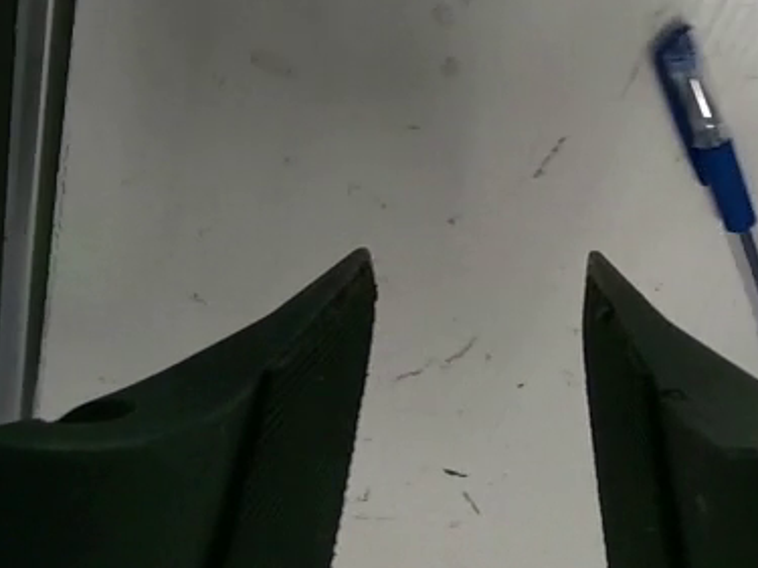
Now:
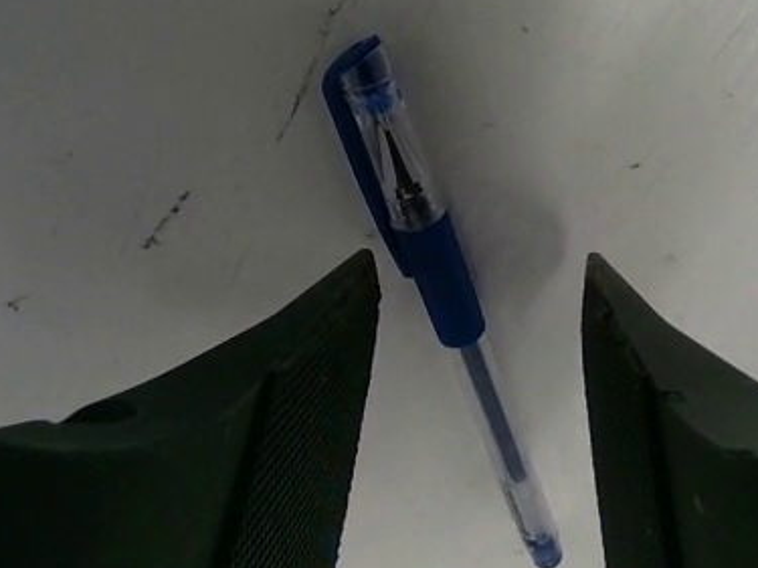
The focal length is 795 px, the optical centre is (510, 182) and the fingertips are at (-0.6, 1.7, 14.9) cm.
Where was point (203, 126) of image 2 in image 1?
[577, 92]
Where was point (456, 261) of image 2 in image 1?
[737, 171]
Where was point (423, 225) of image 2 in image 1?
[718, 144]
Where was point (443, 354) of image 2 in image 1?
[729, 237]
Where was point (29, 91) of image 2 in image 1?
[479, 79]
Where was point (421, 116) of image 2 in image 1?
[714, 72]
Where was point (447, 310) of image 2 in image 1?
[732, 206]
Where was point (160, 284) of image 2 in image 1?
[544, 202]
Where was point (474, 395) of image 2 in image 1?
[749, 270]
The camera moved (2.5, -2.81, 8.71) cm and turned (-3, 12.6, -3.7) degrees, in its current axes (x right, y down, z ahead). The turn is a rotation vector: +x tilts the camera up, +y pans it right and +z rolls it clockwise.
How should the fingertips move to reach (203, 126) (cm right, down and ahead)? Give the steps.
Match in image 1: (577, 92)
Lens distortion: small
Corrected for the turn = (577, 92) rotated by (3, -12.6, 3.7) degrees = (408, 48)
Disparity in x = 408 - 203 = 205 px
Pixels from centre = 408 - 510 = -102 px
Depth = (focal length × move right - pixels from centre × move ahead) / disparity = (795 × 2.5 - (-102) × 8.71) / 205 = (1987.5 - (-888.42)) / 205 = 2875.92 / 205 = 14.0 cm
Right of the camera = (x - centre x) × depth / focal length = (203 - 510) × 14.0 / 795 = -5.4 cm
Down from the camera = (y - centre y) × depth / focal length = (126 - 182) × 14.0 / 795 = -1.0 cm
Offset = (right, down, depth) - fingertips = (-5.4, -1.0, 14.0) - (-0.6, 1.7, 14.9) = (-4.8, -2.7, -0.9) cm
Between the fingers? no
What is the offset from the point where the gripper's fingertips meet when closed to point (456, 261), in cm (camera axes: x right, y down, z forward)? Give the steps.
Match in image 1: (737, 171)
Lens distortion: small
Corrected for the turn = (737, 171) rotated by (3, -12.6, 3.7) degrees = (558, 139)
Disparity in y = 139 - 261 = -122 px
Pixels from centre = 139 - 182 = -43 px
Depth = (focal length × move down - pixels from centre × move ahead) / disparity = (795 × (-2.81) - (-43) × 8.71) / (-122) = (-2233.95 - (-374.53)) / (-122) = -1859.42 / (-122) = 15.2 cm
Right of the camera = (x - centre x) × depth / focal length = (456 - 510) × 15.2 / 795 = -1.0 cm
Down from the camera = (y - centre y) × depth / focal length = (261 - 182) × 15.2 / 795 = 1.5 cm
Offset = (right, down, depth) - fingertips = (-1.0, 1.5, 15.2) - (-0.6, 1.7, 14.9) = (-0.4, -0.2, 0.3) cm
Between the fingers? yes
